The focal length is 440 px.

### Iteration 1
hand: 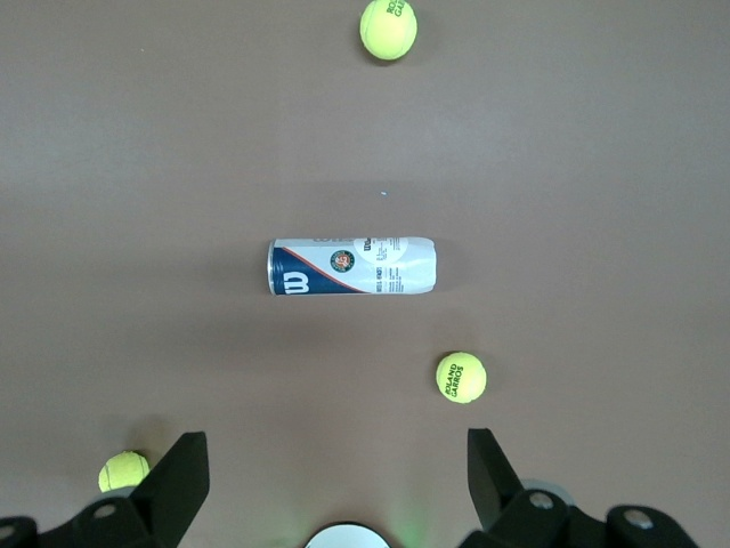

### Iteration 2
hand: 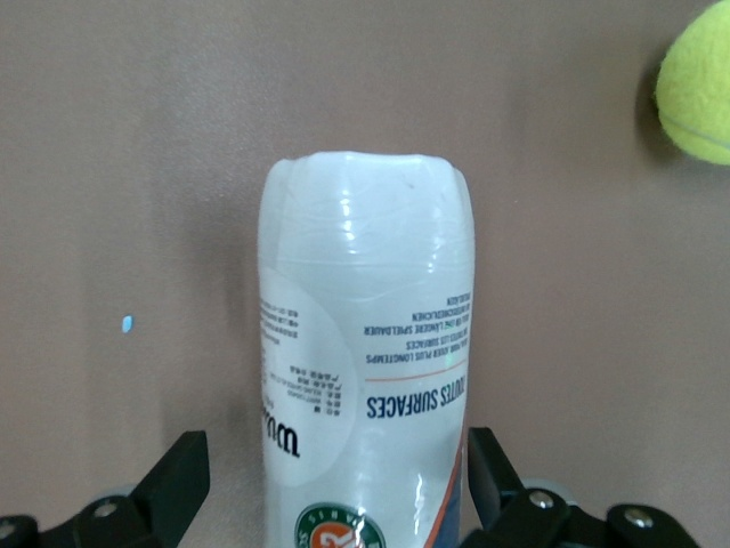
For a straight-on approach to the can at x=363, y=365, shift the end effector 0.4 inches to the right and 1.5 inches up.

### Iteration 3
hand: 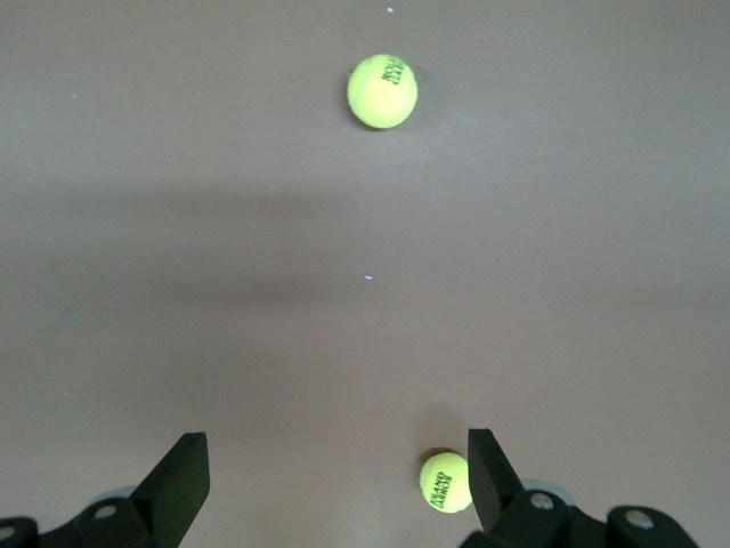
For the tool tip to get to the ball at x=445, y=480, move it 4.2 inches to the right, 8.8 inches down and 13.2 inches forward.
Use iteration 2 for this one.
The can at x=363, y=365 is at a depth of 4.9 inches.
